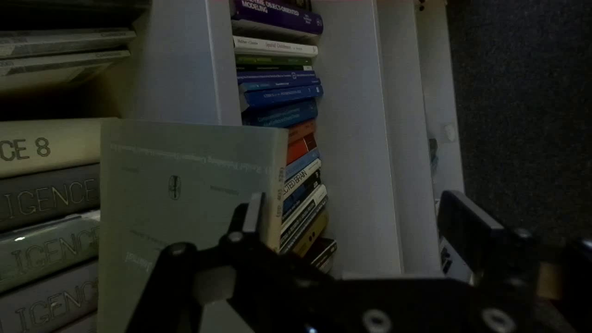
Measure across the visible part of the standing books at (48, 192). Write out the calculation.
Real size ≈ 3.7 cm
Opposite edges: (45, 172), (53, 218)
Size in pixels = √((53 - 45)² + (218 - 172)²) = 47 px
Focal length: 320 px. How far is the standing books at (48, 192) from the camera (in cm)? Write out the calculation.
Distance = focal length × real size / size in pixels = 320 × 3.7 / 47 = 25.2 cm
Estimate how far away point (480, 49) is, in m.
1.17
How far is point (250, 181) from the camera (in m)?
0.16
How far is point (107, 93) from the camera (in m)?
0.32
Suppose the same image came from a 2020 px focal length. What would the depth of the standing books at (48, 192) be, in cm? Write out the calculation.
Distance = focal length × real size / size in pixels = 2020 × 3.7 / 47 = 159.0 cm
